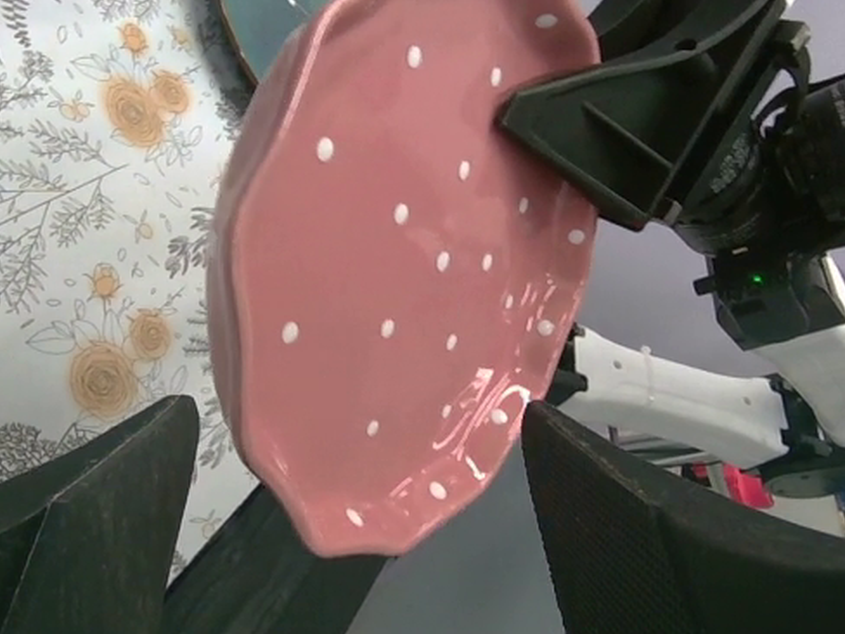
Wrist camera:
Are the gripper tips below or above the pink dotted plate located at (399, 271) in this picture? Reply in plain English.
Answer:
In the picture, the gripper tips are below the pink dotted plate located at (399, 271).
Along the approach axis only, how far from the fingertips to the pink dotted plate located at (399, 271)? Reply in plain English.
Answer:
The forward offset of the pink dotted plate located at (399, 271) from the gripper's fingertips along the gripper's axis is 2.6 inches.
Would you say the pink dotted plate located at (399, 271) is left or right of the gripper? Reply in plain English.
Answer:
With the gripper as reference, the pink dotted plate located at (399, 271) sits to the right.
